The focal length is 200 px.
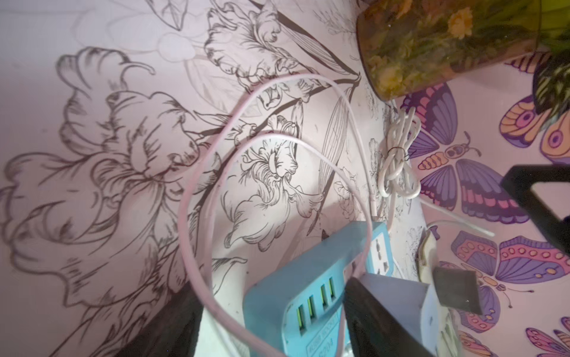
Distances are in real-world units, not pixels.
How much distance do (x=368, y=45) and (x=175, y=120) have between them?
0.314 metres

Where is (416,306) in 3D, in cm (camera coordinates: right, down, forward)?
(8.0, 7.0, 11.4)

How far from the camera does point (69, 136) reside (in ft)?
0.245

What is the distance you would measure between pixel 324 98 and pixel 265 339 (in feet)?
0.656

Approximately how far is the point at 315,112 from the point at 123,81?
15.4cm

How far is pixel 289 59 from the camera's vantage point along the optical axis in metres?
0.177

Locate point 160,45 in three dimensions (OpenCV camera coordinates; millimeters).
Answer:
(-59, -62, 102)

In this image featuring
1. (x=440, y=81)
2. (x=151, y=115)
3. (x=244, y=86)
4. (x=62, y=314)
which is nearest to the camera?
(x=62, y=314)

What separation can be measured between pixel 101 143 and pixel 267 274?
0.110m

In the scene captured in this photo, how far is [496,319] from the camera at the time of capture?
0.457 meters

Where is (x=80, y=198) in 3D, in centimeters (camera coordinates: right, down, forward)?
(-7.3, 0.8, 7.4)

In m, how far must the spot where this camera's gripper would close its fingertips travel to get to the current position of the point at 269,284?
0.027

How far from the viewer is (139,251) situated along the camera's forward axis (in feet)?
0.279

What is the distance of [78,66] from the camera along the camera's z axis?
7.9 cm

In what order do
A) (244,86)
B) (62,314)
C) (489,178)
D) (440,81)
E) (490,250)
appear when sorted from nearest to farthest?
(62,314) → (244,86) → (440,81) → (489,178) → (490,250)

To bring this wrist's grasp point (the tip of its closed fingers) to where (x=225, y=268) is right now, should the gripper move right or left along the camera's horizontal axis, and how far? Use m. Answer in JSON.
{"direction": "left", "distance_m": 0.028}

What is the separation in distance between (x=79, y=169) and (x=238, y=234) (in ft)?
0.251

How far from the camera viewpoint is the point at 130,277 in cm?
8.2

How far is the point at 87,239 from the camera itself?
0.075 metres

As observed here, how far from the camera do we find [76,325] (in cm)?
7.0

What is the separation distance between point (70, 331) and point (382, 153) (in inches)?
14.09

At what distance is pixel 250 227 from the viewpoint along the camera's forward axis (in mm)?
126

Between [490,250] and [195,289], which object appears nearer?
[195,289]

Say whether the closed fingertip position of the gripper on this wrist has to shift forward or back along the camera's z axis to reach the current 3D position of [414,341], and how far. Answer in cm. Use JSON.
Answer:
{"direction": "back", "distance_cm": 3.7}

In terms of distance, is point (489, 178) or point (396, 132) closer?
point (396, 132)

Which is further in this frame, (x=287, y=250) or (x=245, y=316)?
(x=287, y=250)

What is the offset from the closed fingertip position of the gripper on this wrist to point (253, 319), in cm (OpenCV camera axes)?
(-1.2, 2.2, 1.2)
